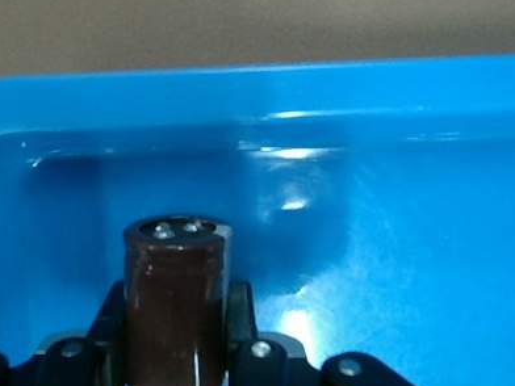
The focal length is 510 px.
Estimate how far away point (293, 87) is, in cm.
12.1
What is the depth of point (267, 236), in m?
0.156
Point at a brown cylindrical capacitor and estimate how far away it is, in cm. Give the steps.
Location: (176, 255)
Edges: (126, 331), (222, 331)
Size in pixels = 222 - 126 = 96 px
Physical size ≈ 2.5 cm
Distance from the camera = focal length · physical size / size in pixels = 510 · 2.5 / 96 = 13.3 cm
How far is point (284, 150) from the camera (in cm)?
15.3
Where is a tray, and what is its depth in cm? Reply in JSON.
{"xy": [425, 210], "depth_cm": 15.5}
